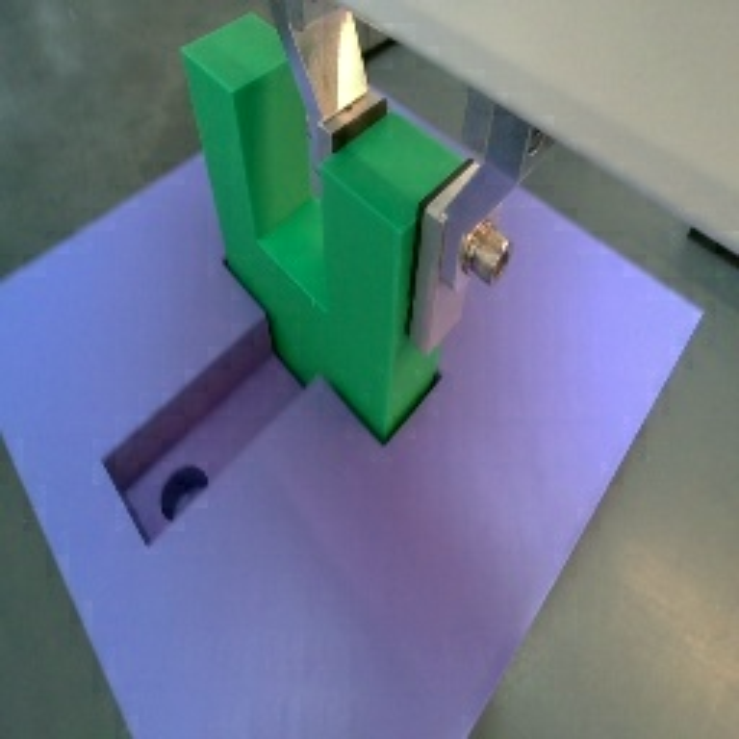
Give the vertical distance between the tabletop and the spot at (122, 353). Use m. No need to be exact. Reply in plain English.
Its height is 0.05 m.
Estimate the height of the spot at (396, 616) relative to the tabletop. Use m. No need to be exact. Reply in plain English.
Its height is 0.05 m.
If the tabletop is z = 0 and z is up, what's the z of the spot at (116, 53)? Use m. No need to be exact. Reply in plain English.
It's 0.06 m up.
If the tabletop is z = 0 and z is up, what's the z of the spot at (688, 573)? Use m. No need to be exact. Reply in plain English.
Its height is 0.00 m.
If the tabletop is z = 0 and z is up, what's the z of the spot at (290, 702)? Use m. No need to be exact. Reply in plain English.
It's 0.05 m up.
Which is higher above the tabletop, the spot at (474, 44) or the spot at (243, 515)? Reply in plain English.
It's the spot at (474, 44).
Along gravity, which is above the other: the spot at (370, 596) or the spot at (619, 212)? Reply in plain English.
It's the spot at (370, 596).
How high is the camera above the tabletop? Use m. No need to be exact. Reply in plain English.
It's 0.19 m up.
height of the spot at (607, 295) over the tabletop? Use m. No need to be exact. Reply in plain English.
Its height is 0.05 m.
